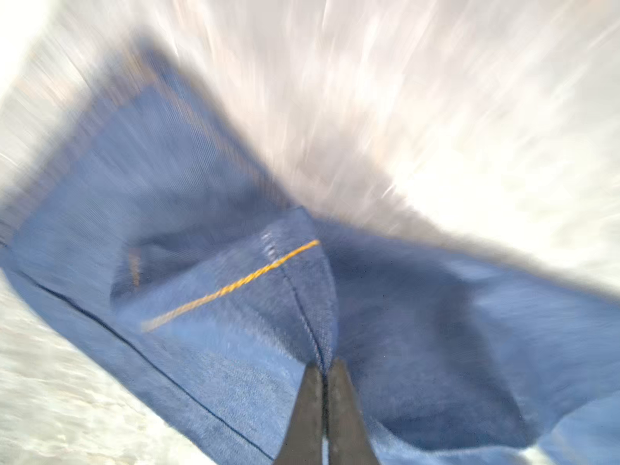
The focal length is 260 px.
> How far back from the lens is the point at (569, 306) in inches? No need to be exact.
It's about 8 inches away.
> What depth does the camera see the point at (138, 172) at in inches? No need to be exact.
That's 6 inches.
> distance camera the point at (60, 446)
In inches, please. No need to be exact.
Approximately 8 inches.
